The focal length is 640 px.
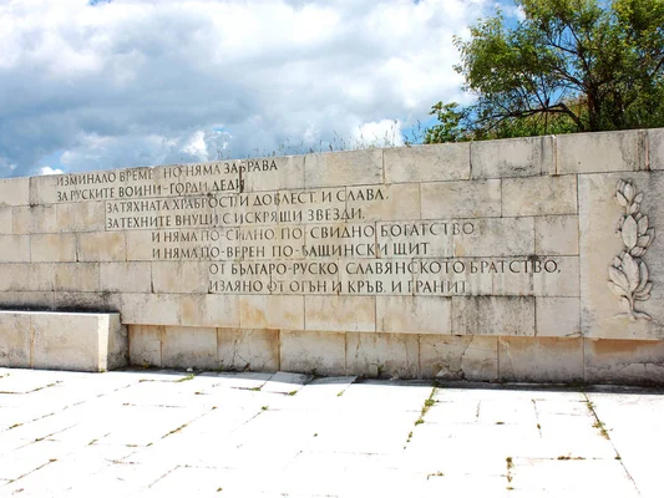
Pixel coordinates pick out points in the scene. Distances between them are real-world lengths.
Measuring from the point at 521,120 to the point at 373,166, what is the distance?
12252mm

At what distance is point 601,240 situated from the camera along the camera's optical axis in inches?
261

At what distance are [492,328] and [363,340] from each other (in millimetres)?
1499

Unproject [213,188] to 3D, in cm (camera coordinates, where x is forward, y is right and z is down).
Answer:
(805, -150, -76)

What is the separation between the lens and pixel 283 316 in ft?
25.3

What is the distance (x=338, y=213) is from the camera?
749cm

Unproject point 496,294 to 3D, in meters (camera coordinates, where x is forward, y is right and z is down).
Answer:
(6.92, 1.77, 0.49)

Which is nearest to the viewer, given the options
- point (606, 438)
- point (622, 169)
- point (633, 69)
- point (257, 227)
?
point (606, 438)

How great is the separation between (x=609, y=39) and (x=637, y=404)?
1390 cm

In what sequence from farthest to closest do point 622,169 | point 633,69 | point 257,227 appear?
point 633,69
point 257,227
point 622,169

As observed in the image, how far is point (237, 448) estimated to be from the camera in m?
5.14

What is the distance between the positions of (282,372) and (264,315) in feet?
2.37

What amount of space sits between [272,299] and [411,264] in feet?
5.79

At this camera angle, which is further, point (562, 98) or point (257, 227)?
point (562, 98)

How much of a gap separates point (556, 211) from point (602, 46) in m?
12.6

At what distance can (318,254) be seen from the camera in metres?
7.56

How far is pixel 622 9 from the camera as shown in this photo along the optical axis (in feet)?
56.1

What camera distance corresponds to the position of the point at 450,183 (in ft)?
23.2

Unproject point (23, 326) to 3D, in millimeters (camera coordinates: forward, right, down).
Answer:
(8588, -4193, 1057)

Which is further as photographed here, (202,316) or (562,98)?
(562,98)

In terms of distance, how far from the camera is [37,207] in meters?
9.03

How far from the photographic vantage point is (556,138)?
6.76m

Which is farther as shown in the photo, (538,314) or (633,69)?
(633,69)
